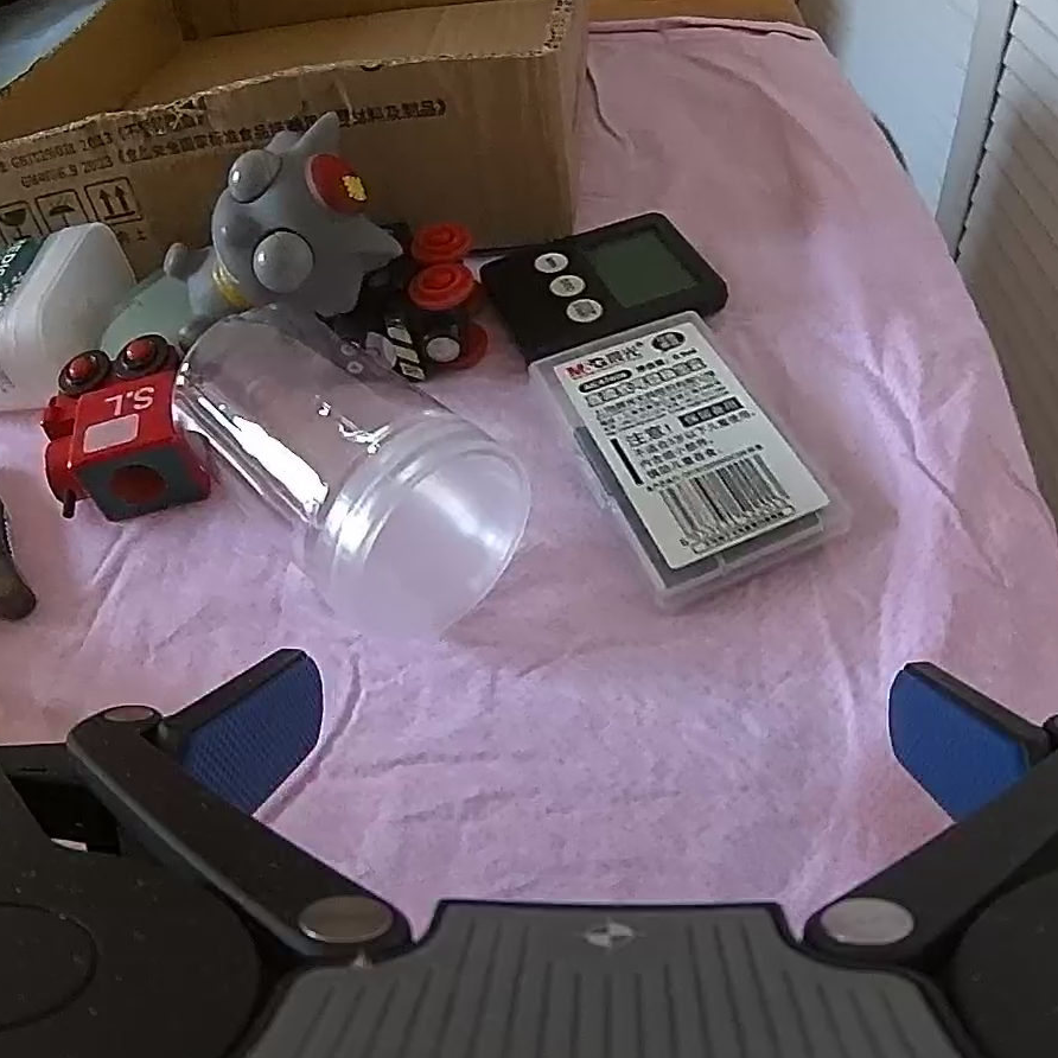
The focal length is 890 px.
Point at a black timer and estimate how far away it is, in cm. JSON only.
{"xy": [575, 290], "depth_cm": 27.8}
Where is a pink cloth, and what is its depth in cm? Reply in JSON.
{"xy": [581, 745], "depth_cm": 18.9}
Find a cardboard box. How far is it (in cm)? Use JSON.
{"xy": [437, 27], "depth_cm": 42.4}
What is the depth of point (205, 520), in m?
0.235
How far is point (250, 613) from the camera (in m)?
0.214
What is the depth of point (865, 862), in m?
0.165
